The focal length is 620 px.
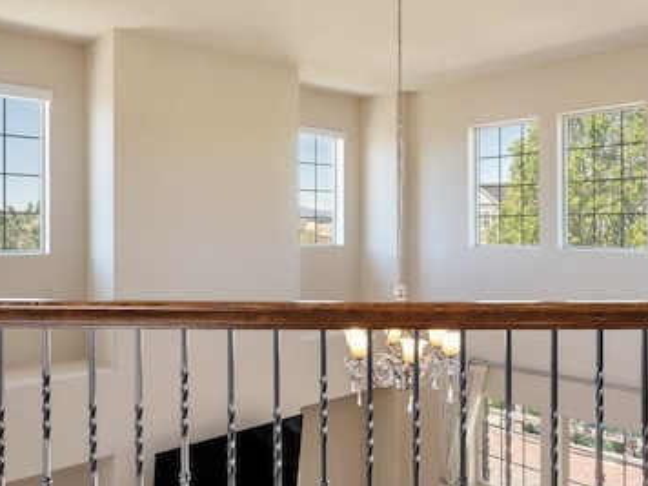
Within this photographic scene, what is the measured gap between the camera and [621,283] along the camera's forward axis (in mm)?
5182

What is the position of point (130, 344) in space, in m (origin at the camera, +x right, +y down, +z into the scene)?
(-1.46, 0.77, 4.89)

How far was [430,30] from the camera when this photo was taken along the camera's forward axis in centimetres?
468

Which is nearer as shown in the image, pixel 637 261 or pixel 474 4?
pixel 474 4

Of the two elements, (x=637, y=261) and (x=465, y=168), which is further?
(x=465, y=168)

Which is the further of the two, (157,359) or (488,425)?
(488,425)

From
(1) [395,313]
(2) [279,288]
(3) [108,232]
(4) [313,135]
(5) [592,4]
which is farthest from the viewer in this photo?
(4) [313,135]

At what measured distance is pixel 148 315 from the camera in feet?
4.91

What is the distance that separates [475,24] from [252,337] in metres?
3.13

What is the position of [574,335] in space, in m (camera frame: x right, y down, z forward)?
(2.22, 0.82, 5.37)

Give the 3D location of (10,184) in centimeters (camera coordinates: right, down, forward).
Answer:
(-245, -46, 507)

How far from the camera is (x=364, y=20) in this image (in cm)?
454

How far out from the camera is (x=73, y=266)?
5272mm

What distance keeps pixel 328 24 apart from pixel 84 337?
3.25m

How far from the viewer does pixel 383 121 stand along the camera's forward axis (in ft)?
23.7

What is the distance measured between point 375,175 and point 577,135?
248 centimetres

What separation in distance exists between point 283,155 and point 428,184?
189cm

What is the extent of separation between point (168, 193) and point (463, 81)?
10.7 feet

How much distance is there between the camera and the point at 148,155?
506 cm

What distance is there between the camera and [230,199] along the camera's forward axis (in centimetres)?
555

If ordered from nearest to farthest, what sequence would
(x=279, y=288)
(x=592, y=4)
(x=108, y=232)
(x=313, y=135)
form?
(x=592, y=4) < (x=108, y=232) < (x=279, y=288) < (x=313, y=135)

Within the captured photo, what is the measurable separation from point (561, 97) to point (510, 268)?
171cm

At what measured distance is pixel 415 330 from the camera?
1417 mm
